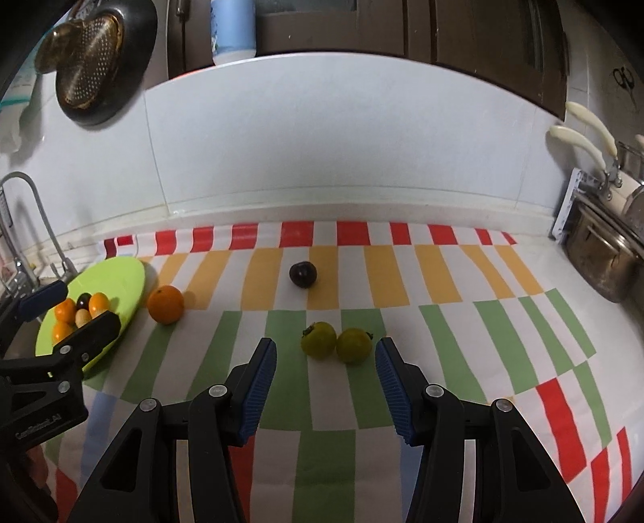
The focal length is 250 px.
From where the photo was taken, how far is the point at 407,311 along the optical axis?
0.760 ft

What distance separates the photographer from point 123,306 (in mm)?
218

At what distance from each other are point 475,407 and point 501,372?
5.90 inches

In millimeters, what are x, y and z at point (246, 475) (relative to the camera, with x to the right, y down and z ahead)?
(-53, 131, 119)

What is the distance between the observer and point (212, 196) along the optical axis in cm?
31.7

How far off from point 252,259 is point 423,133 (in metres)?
0.28

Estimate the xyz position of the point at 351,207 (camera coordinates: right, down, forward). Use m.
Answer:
(0.035, -0.094, 0.327)

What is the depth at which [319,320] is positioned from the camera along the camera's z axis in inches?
8.90

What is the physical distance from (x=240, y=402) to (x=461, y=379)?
17.9cm

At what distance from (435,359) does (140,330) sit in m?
0.29

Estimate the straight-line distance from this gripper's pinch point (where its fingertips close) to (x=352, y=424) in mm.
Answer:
72

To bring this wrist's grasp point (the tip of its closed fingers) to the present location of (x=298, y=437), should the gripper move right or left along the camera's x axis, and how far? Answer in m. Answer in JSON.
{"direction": "left", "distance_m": 0.020}

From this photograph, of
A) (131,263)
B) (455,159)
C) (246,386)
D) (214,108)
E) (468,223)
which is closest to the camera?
(246,386)

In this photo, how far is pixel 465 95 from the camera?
229 millimetres

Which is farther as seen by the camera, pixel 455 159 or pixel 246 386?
pixel 455 159

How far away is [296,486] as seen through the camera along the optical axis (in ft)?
0.38

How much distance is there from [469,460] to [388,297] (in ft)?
0.57

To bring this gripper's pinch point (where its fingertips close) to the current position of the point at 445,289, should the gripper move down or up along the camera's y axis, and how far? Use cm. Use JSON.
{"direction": "up", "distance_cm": 2.3}

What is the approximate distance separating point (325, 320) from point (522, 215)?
40.2 cm

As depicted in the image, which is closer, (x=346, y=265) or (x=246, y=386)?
(x=246, y=386)

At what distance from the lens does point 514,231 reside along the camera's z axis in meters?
0.35

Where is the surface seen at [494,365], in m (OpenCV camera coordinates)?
(0.152, 0.080, 0.176)

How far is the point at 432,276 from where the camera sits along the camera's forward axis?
27.1 centimetres

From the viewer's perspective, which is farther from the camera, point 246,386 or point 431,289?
point 431,289

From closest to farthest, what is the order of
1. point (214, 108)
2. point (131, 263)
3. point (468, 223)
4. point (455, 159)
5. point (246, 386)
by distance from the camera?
point (246, 386), point (214, 108), point (131, 263), point (455, 159), point (468, 223)

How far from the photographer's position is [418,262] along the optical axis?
29.1cm

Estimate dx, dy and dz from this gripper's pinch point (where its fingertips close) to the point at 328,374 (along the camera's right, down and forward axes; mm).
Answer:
(1, 39, 54)
